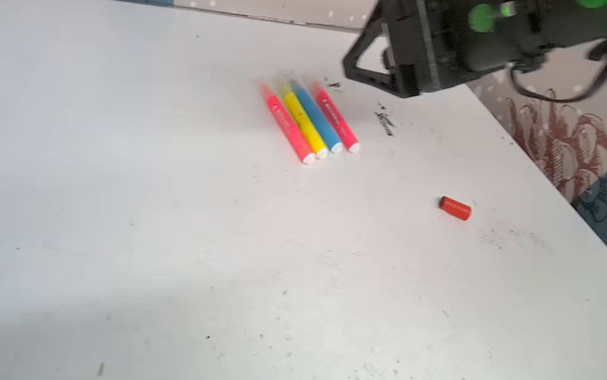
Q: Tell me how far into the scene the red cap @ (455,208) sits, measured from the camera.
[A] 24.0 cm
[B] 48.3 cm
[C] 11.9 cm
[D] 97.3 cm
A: [B]
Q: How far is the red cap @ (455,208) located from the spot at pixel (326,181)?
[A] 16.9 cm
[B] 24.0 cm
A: [A]
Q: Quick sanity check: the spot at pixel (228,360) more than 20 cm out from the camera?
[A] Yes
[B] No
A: [A]
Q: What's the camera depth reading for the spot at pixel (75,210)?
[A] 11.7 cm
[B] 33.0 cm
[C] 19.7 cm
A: [B]
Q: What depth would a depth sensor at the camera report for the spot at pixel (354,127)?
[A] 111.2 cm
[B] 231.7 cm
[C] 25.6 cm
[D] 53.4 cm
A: [D]
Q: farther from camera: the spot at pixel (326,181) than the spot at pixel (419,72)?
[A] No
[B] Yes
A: [B]
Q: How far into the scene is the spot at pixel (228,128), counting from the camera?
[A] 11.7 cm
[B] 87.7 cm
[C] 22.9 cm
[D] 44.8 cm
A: [D]
